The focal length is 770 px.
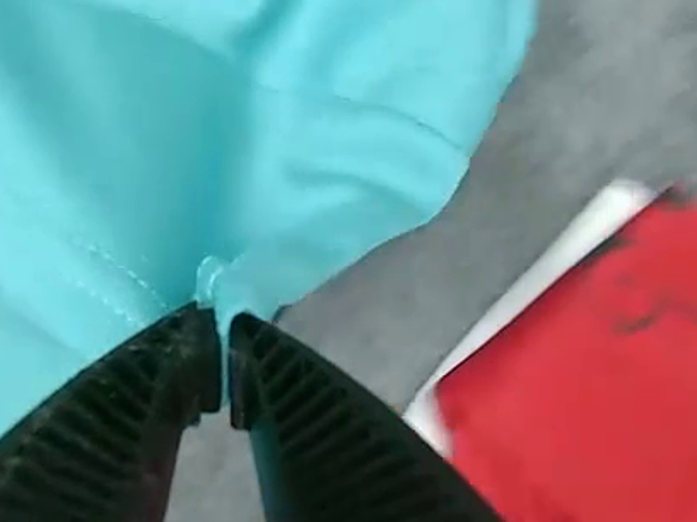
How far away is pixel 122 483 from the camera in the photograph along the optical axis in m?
0.09

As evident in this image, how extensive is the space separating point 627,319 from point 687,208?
3.8cm

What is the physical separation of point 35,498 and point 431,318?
192mm

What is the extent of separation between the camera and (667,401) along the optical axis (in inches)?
9.98

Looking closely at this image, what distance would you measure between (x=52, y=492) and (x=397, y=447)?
0.140ft

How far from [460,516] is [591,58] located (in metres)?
0.20

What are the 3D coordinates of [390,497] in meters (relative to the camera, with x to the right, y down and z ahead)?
(0.005, 0.028, 0.094)

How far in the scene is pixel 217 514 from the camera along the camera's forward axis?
0.28m

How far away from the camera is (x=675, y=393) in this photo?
254 millimetres

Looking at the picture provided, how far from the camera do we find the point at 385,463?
0.10m

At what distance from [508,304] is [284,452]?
0.570 ft

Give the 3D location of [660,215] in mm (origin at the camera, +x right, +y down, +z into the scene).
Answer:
(94, -14, 248)

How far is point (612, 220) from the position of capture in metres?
0.26

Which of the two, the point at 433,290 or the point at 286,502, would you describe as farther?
the point at 433,290

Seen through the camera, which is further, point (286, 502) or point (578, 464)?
point (578, 464)

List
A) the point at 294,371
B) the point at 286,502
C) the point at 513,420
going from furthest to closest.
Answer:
the point at 513,420
the point at 294,371
the point at 286,502

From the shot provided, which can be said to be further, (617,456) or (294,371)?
(617,456)

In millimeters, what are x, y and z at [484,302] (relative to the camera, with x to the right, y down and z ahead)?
(46, 14, 271)

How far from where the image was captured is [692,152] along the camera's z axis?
0.891 ft

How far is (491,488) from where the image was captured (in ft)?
0.81

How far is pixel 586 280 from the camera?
0.24m

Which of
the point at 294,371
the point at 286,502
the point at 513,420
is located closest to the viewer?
the point at 286,502
